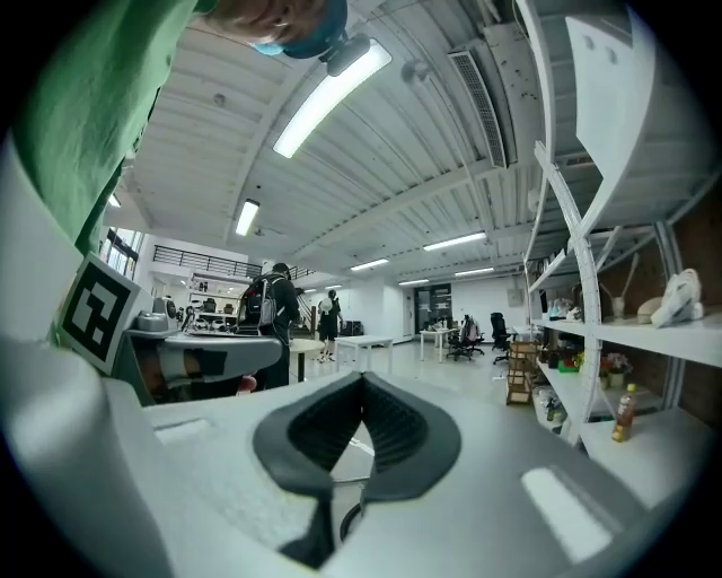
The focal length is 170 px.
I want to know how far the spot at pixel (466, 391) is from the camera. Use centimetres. About 206.8 centimetres.
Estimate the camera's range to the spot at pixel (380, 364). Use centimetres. About 383.2 centimetres.
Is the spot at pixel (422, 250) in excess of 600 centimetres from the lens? No.
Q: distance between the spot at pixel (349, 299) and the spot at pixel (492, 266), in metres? About 4.712 metres.
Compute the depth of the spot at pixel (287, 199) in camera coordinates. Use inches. About 94.2 inches.
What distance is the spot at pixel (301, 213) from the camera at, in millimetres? About 2826 millimetres.
